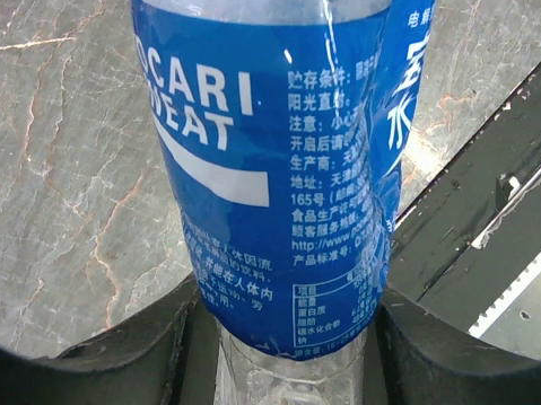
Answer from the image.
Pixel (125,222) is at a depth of 37 centimeters.
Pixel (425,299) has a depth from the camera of 38 centimeters.
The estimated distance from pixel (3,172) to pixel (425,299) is 37 centimeters.
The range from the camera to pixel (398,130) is 9 centimeters.
